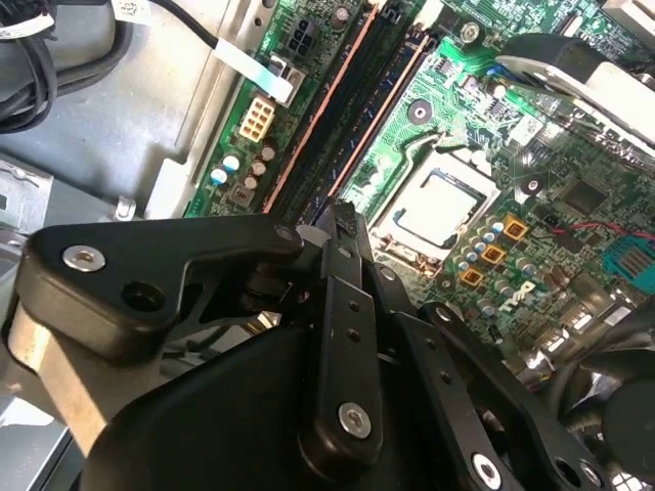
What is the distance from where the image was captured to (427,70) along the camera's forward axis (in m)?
0.187

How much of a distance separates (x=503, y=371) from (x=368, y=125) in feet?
0.370

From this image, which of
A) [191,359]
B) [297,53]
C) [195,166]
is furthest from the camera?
[191,359]

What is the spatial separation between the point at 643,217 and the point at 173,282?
257 millimetres

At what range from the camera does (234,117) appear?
19.7cm

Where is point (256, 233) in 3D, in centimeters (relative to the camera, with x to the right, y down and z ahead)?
(-1.8, -0.3, 10.4)

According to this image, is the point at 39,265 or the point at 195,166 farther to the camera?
the point at 195,166

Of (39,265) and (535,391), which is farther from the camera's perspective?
(535,391)

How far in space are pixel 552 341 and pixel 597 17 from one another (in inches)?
7.50

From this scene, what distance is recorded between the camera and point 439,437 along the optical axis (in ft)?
0.225

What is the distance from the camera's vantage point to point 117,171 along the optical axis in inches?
9.01

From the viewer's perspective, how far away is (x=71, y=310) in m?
0.063

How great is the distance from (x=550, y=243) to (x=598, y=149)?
0.057 metres

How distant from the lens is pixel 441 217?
0.220 metres

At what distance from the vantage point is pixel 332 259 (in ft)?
0.383

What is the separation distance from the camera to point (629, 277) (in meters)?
0.220

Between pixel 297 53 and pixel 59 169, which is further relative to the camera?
pixel 59 169

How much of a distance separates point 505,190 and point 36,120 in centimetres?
23.6

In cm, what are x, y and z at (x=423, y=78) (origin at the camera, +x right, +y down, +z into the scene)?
(4.5, -7.8, 18.9)

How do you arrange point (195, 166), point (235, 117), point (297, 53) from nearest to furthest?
point (297, 53) < point (235, 117) < point (195, 166)

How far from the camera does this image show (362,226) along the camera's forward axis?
15.3 centimetres

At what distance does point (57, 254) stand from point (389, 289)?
83 mm

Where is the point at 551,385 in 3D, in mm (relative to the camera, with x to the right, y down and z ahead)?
(123, 77, 219)
